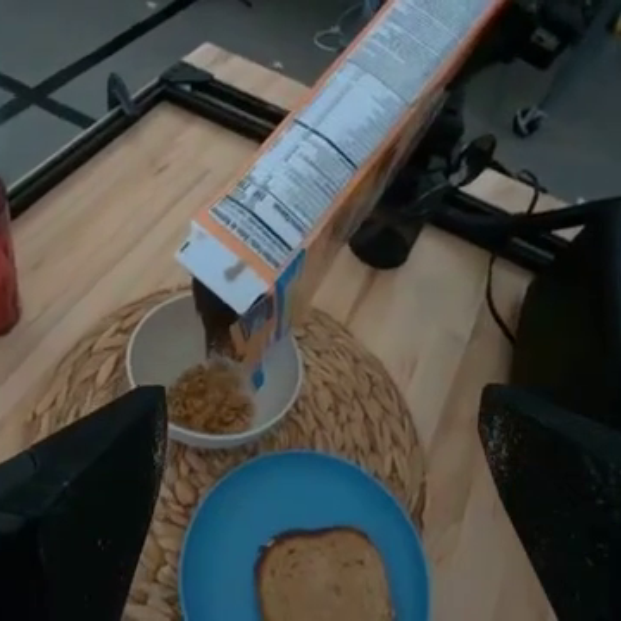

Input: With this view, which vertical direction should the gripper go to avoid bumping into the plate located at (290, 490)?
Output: Up.
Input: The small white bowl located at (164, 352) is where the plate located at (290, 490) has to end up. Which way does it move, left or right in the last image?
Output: Left.
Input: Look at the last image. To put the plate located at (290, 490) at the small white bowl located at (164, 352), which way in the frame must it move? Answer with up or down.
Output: Up.
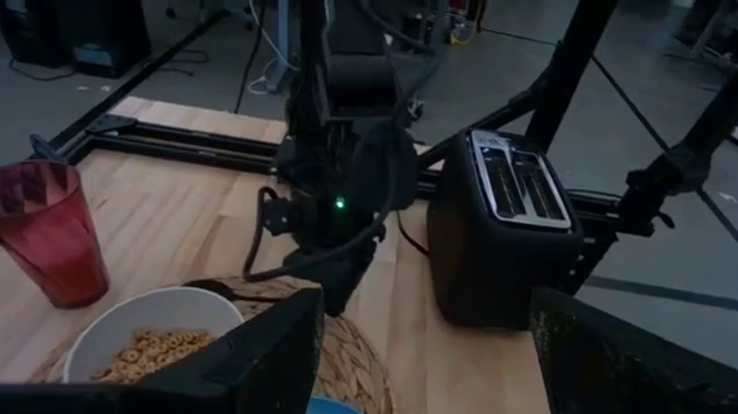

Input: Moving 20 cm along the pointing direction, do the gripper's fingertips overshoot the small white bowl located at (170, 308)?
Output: Nope.
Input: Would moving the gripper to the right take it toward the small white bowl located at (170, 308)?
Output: Nope.
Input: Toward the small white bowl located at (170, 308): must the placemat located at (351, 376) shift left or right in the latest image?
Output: Left.
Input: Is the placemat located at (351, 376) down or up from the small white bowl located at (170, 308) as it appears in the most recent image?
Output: Down.
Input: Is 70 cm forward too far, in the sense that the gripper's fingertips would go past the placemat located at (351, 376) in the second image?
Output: Yep.
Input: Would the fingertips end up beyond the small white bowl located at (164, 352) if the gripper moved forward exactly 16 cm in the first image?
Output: Nope.
